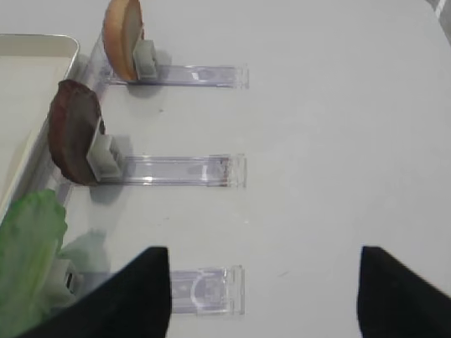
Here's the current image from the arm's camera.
Is the lettuce @ (x=28, y=252) less than 17 cm from the gripper's fingertips? Return a boolean.
false
